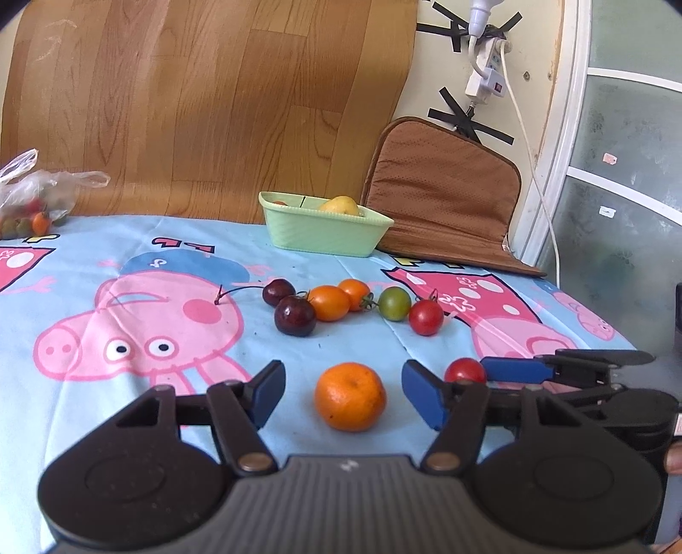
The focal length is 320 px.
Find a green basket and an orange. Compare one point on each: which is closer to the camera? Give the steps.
Green basket: at (297, 226), depth ~ 36.2 cm
Orange: at (349, 391), depth ~ 14.8 cm
Compare the depths: 14.8 < 36.2
Closer to the camera: orange
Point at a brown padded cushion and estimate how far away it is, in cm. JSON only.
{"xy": [451, 193], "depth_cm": 57.9}
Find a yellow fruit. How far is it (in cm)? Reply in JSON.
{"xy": [342, 204], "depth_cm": 46.2}
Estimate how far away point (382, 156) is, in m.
0.518
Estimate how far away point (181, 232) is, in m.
0.361
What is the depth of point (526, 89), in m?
0.534
